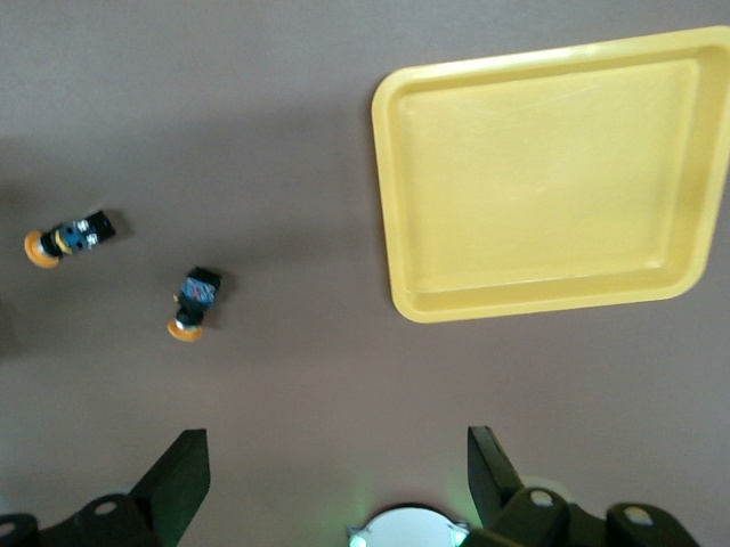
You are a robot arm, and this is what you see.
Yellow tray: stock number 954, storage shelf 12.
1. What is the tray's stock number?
The tray's stock number is 954.
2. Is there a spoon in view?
No, there isn't
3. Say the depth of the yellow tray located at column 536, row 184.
The yellow tray located at column 536, row 184 sits 45.9 centimetres from the camera.
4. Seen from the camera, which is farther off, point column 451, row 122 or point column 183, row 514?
Comparing point column 451, row 122 with point column 183, row 514, the object at greater depth is point column 451, row 122.
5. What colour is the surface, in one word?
Grey
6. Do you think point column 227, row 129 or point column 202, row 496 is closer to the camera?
Of point column 227, row 129 and point column 202, row 496, the shallower in depth is point column 202, row 496.
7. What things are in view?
A yellow tray, two small black-and-blue items with orange ends, and gripper parts
